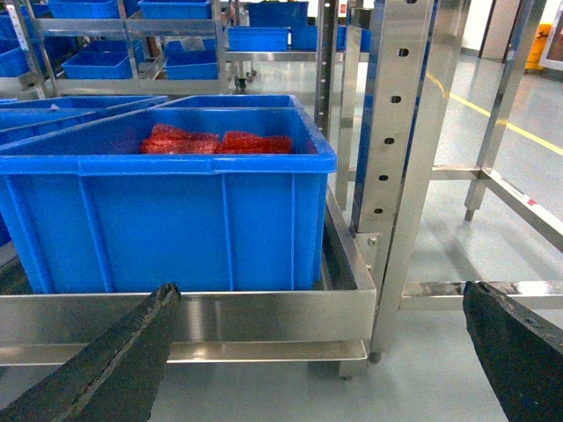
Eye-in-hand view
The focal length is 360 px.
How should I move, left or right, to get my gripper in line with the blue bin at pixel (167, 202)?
left
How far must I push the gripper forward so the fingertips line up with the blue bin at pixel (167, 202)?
226 mm
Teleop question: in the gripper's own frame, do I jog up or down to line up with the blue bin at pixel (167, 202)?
down
